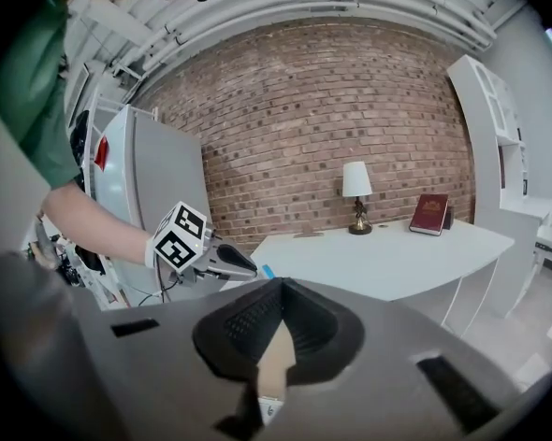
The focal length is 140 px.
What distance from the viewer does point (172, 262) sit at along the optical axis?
19.8 centimetres

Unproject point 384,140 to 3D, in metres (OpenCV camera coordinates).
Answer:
(0.682, -0.496, 0.668)

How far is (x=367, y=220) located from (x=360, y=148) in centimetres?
45.8

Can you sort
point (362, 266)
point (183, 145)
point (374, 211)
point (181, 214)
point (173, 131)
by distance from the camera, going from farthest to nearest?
point (374, 211) > point (183, 145) > point (173, 131) > point (362, 266) > point (181, 214)

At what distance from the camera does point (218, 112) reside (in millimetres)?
847

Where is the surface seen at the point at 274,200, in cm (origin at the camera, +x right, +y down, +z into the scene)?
(-1.0, -13.1, 91.2)

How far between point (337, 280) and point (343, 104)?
99.0 centimetres

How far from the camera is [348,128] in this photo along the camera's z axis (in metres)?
0.704

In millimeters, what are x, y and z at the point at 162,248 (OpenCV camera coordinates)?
(-176, 47, 187)

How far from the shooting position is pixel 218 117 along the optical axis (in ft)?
2.805

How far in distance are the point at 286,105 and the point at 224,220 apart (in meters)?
0.923

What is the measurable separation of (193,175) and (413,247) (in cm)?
121.2

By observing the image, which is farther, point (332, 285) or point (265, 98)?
point (265, 98)

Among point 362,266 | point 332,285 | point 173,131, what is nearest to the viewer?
point 332,285

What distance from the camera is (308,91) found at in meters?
0.690

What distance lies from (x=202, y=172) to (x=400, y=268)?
1.172 metres

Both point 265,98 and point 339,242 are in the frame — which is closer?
point 339,242

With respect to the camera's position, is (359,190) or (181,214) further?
(359,190)

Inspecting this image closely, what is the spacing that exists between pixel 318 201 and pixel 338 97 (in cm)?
70.1

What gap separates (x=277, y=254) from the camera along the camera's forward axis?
0.673 m

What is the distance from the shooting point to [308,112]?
0.730 m

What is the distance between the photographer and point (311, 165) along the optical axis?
2.662 feet

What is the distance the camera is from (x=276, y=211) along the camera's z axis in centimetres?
92.8
